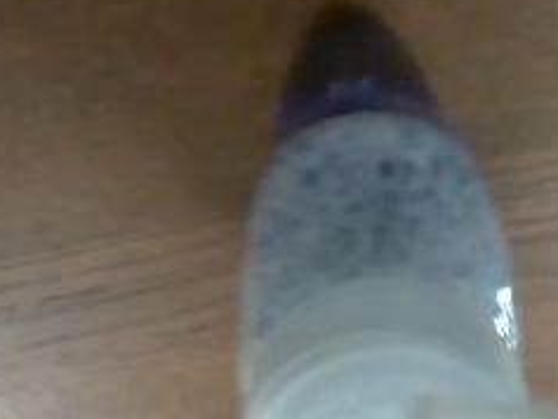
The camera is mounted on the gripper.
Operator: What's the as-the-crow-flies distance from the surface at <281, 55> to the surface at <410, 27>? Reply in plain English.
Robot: Around 3.5 centimeters.
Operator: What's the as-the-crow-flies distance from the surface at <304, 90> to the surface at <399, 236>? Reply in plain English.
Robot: Around 10.4 centimeters.
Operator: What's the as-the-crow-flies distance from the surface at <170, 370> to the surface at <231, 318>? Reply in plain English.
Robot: Around 2.8 centimeters.
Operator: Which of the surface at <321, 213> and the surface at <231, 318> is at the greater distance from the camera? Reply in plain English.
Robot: Probably the surface at <231, 318>.
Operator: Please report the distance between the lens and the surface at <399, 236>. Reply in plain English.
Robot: The surface at <399, 236> sits about 11.5 centimeters away.
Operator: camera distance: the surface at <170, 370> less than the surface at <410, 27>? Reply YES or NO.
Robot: NO
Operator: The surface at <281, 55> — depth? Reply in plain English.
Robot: That's 20.9 centimeters.
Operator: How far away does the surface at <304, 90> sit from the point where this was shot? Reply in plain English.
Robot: Its depth is about 21.2 centimeters.
